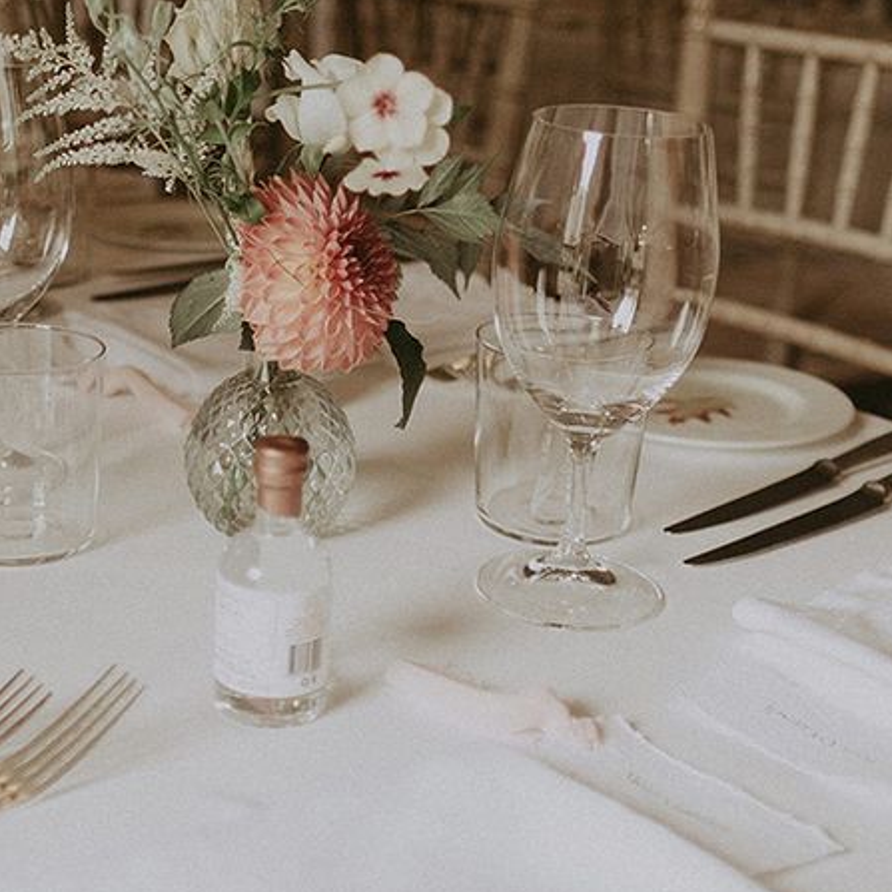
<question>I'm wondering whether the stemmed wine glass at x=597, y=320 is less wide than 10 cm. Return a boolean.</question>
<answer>True</answer>
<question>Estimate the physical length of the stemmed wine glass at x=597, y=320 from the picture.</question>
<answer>Somewhere around 188 mm.</answer>
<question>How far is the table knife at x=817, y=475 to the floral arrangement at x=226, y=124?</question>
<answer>Best guess: 305 mm.</answer>
